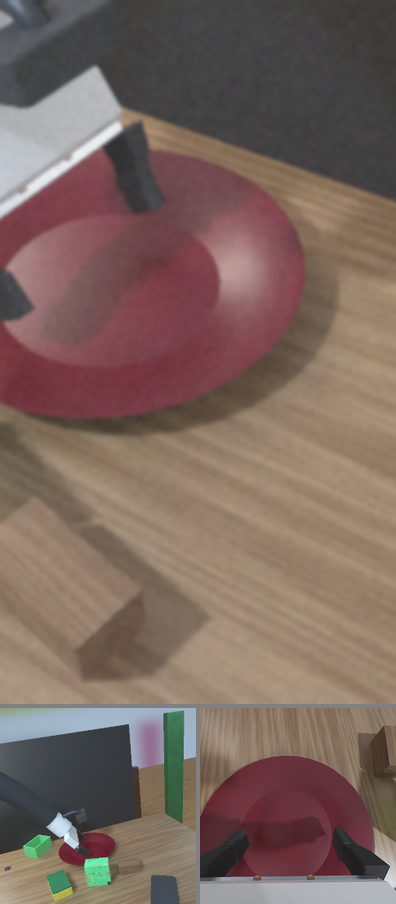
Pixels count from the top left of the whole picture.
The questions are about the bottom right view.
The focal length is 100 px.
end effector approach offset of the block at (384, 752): 6.7 centimeters
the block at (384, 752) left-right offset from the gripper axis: right: 13.3 centimeters
